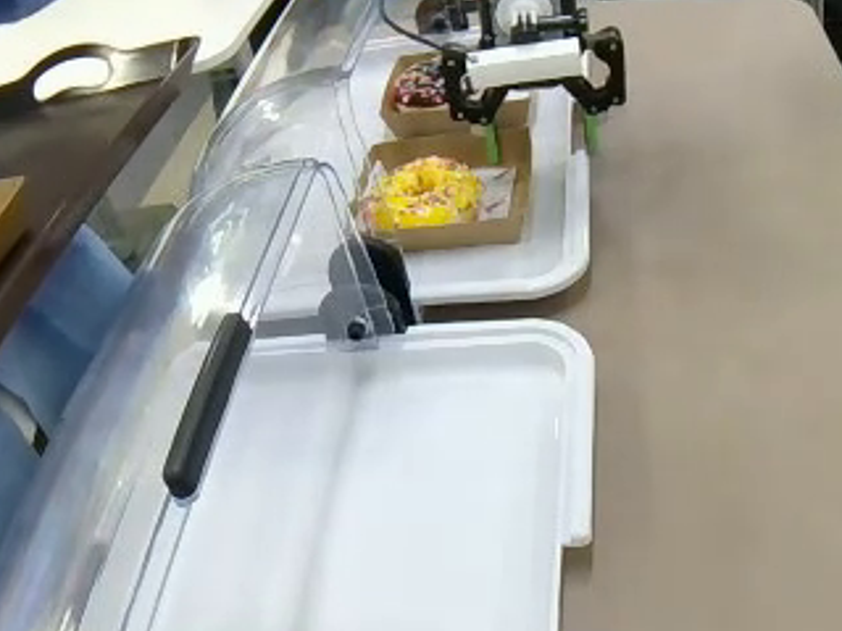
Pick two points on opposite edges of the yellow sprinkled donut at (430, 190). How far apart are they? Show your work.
True size ≈ 9.3 cm
Edges: (370, 198), (480, 187)
Apparent size = √((480 - 370)² + (198 - 187)²) = 111 px
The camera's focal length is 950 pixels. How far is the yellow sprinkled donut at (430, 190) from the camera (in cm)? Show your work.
Depth = focal length · true size / apparent size = 950 · 9.3 / 111 = 79.6 cm
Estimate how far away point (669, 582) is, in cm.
52.6
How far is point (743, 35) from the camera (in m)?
1.02
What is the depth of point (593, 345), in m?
0.66
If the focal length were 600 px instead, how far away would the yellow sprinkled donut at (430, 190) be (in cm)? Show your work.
Depth = focal length · true size / apparent size = 600 · 9.3 / 111 = 50.3 cm
